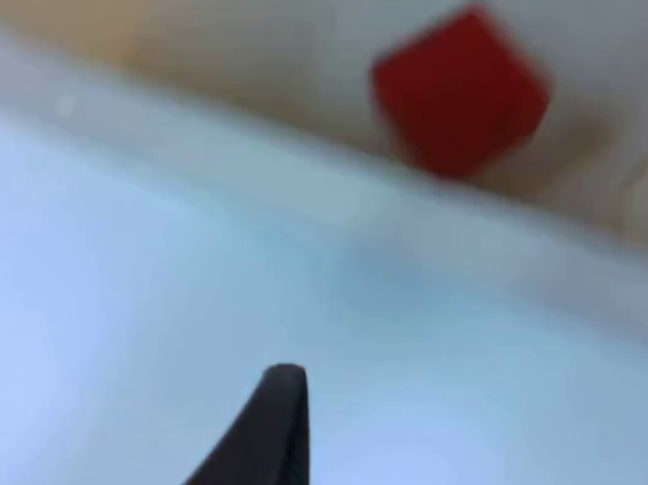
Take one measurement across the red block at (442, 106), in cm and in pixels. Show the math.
Actual span ≈ 5.6 cm
Endpoints: (397, 136), (521, 56)
Span in pixels = √((521 − 397)² + (136 − 56)²) = 148 px
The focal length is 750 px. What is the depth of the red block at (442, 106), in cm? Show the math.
Depth = focal length × actual span ÷ span in pixels = 750 × 5.6 ÷ 148 = 28.4 cm
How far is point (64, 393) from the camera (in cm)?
31.7
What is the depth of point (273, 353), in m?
0.313
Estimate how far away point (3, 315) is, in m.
0.327
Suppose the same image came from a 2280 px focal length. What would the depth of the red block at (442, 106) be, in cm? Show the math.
Depth = focal length × actual span ÷ span in pixels = 2280 × 5.6 ÷ 148 = 86.3 cm
